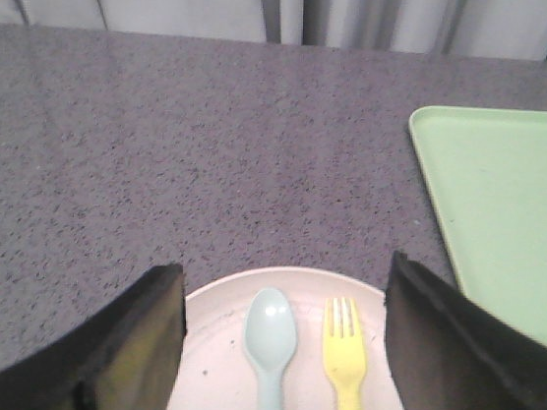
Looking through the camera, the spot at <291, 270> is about 0.32m away.
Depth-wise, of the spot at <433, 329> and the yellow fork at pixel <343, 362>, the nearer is the spot at <433, 329>.
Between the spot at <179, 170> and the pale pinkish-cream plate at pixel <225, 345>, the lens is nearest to the pale pinkish-cream plate at pixel <225, 345>.
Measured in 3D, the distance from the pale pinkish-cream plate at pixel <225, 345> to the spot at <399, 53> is 0.43m.
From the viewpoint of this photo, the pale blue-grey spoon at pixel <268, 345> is 0.30m away.
